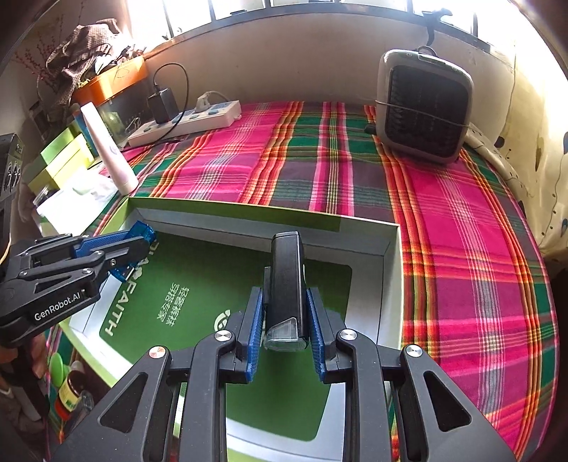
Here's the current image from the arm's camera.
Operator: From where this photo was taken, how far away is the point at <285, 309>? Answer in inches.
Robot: Maybe 4.0 in.
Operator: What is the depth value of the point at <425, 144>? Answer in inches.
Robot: Looks like 7.8 in.
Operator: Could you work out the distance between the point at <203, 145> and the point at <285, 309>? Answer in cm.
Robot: Around 28.8 cm.
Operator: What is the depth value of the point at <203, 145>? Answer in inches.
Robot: Estimated at 11.6 in.
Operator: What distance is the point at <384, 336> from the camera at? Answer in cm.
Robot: Looks like 10.6 cm.
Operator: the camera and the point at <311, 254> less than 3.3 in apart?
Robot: No
